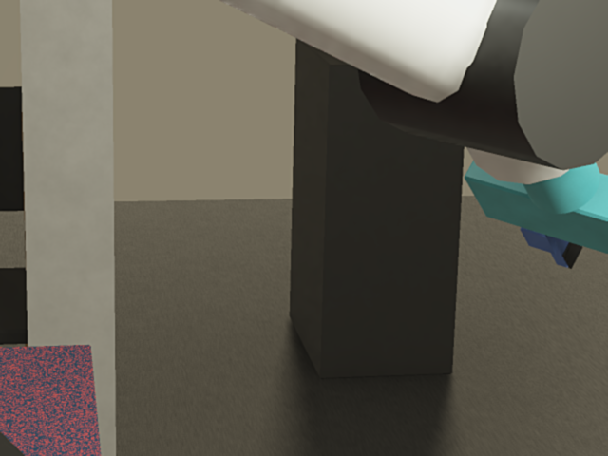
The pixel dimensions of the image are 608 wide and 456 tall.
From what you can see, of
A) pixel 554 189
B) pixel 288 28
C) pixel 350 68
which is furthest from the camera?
pixel 350 68

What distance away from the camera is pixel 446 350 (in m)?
3.954

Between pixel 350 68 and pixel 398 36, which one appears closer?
pixel 398 36

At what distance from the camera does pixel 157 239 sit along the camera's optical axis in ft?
17.002

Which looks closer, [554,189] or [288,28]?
[288,28]

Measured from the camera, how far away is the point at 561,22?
767 mm

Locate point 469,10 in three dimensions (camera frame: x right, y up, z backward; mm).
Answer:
(84, 109, -761)

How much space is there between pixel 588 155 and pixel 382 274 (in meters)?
3.070

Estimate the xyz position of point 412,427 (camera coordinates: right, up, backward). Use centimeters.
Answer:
(26.0, -47.9, -361.6)

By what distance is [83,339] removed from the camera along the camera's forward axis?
2.796 meters

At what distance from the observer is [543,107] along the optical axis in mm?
772

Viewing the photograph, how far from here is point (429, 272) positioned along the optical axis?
3.890m

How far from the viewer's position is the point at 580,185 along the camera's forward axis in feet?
2.977

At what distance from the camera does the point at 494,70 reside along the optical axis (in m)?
0.762

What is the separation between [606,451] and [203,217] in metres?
2.327

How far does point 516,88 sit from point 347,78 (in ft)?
9.778

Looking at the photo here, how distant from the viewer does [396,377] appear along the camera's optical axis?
12.938 ft

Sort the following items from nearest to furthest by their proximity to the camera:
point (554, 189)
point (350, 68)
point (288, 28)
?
point (288, 28) < point (554, 189) < point (350, 68)

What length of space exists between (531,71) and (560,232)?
22.8 centimetres

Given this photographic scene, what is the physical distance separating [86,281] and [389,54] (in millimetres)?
2065

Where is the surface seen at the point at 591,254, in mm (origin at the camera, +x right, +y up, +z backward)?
(979, -89, -5142)

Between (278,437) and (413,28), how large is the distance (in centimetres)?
285.4

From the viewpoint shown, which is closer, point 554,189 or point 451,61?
point 451,61
